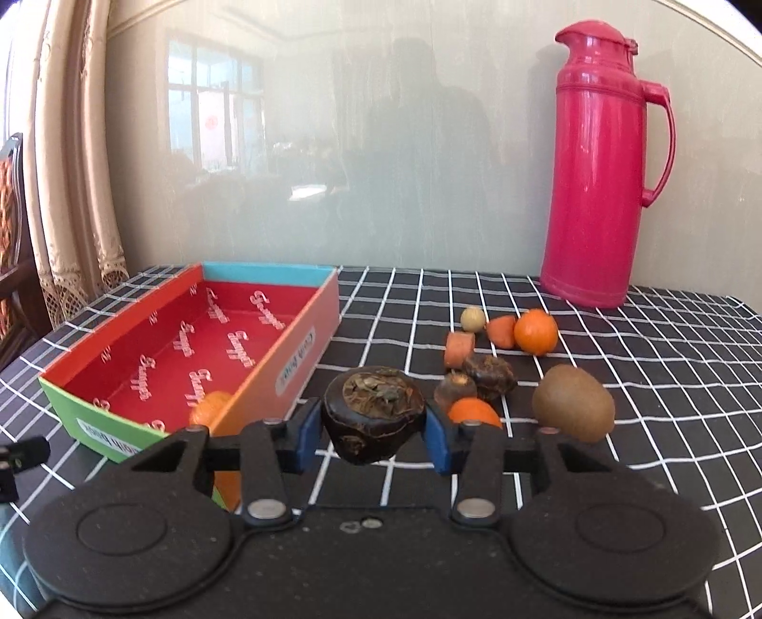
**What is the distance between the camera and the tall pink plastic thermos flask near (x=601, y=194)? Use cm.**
Approx. 34.7 centimetres.

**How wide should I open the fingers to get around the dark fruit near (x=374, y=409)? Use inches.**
Approx. 1.4 inches.

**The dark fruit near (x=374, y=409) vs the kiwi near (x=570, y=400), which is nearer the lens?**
The dark fruit.

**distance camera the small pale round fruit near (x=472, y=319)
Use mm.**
Approx. 336 millimetres.

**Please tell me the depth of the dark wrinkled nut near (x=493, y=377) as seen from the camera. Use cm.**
Approx. 24.3 centimetres.

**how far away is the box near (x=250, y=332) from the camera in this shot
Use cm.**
Approx. 35.0 centimetres.

